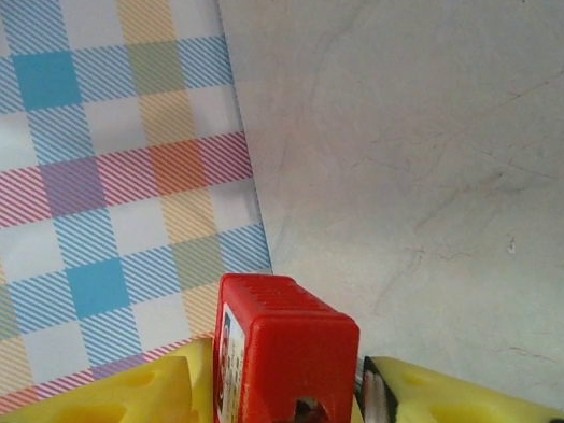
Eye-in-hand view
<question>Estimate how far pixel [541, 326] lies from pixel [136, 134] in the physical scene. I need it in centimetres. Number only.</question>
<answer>64.6</answer>
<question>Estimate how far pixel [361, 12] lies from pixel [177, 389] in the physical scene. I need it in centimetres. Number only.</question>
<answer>35.5</answer>
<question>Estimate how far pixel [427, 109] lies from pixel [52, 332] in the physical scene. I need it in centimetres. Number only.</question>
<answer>66.5</answer>
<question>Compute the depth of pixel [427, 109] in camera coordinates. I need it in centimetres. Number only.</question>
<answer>31.0</answer>
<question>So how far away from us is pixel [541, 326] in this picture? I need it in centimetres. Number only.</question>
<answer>26.0</answer>
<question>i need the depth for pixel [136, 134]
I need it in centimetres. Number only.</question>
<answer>71.8</answer>
